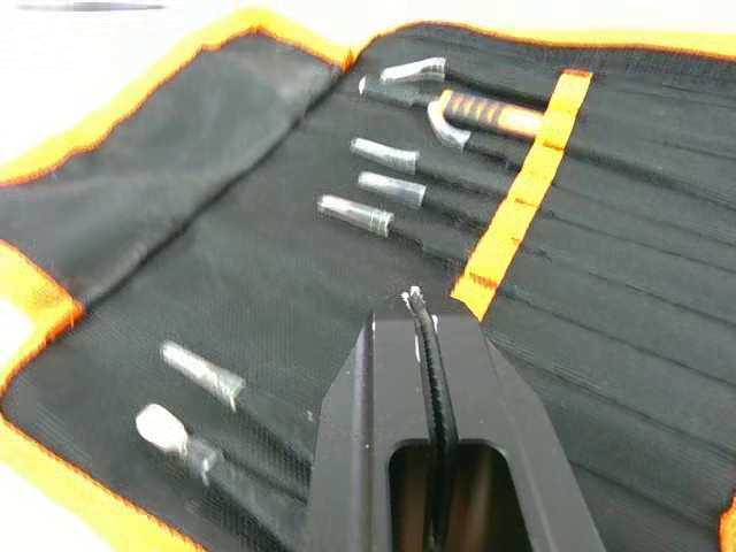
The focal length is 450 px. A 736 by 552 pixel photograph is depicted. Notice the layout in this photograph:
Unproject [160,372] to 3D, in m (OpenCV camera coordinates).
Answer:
(-0.052, 0.025, 0.112)

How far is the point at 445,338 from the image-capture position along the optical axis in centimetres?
7.3

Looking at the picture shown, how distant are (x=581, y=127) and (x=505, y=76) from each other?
0.04 meters

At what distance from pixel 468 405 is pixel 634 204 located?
10.4cm

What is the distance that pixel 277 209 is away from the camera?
0.467 ft

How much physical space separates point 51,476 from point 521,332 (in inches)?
4.49

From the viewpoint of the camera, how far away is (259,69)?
171 millimetres

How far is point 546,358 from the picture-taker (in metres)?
0.11

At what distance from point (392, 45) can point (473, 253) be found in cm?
11.3

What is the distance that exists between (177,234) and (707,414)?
146 millimetres

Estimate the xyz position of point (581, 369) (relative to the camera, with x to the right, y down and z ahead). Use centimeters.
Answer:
(5.0, 2.3, 10.4)

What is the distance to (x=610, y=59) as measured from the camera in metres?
0.16

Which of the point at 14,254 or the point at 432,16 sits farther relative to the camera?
the point at 432,16

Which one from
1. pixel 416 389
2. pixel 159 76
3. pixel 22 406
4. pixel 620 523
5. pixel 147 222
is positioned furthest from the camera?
pixel 159 76

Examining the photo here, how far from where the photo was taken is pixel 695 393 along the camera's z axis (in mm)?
99

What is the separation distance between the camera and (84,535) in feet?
0.31

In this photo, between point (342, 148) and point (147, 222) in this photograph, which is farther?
point (342, 148)

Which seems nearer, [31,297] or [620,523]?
[620,523]

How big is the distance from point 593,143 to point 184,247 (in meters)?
0.14

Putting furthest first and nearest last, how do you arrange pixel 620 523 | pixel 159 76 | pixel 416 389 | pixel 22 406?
pixel 159 76, pixel 22 406, pixel 620 523, pixel 416 389

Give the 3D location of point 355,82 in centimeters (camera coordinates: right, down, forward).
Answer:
(-0.4, -7.7, 18.0)

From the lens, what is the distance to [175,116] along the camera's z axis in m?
0.16

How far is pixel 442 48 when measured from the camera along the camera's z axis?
18.1cm
